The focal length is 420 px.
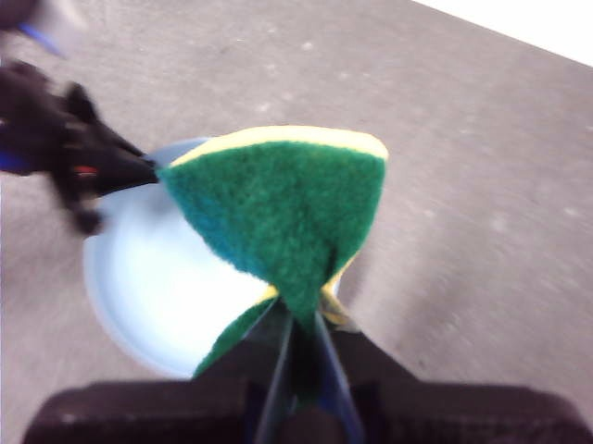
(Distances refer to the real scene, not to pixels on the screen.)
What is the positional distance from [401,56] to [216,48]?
0.271 metres

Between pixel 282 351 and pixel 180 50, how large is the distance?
1.999 ft

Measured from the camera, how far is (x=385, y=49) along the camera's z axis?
622mm

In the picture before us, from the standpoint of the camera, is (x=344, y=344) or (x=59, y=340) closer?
(x=344, y=344)

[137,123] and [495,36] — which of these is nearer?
[137,123]

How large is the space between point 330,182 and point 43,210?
44.1 cm

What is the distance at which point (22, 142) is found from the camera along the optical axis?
0.931 ft

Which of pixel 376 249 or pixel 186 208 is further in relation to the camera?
pixel 376 249

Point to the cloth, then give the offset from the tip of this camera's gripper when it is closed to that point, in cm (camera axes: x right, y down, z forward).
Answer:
[287,208], offset (-0.4, -2.9, -1.7)

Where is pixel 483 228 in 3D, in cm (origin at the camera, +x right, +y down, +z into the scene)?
(19.4, 0.9, 45.4)

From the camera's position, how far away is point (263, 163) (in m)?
0.117

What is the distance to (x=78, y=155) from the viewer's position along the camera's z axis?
30.9cm

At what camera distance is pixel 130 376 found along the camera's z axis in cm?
36.5

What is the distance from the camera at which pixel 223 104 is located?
1.803 ft

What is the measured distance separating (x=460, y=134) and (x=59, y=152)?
0.441m

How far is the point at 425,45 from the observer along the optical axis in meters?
0.628

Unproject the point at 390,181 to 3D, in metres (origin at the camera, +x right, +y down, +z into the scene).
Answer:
(0.101, -0.046, 0.488)

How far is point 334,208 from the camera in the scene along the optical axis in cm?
12.1
